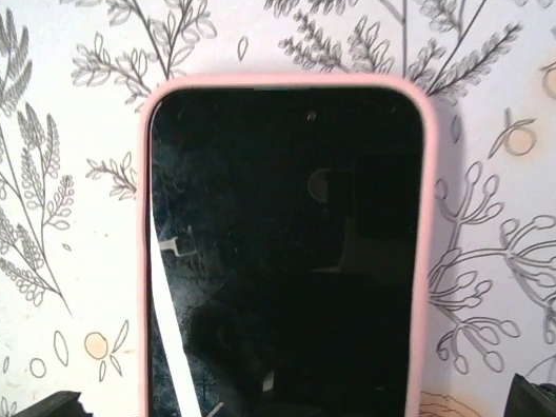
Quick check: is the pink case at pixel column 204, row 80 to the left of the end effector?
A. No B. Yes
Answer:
B. Yes
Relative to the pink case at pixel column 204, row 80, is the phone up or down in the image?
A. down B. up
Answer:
A. down
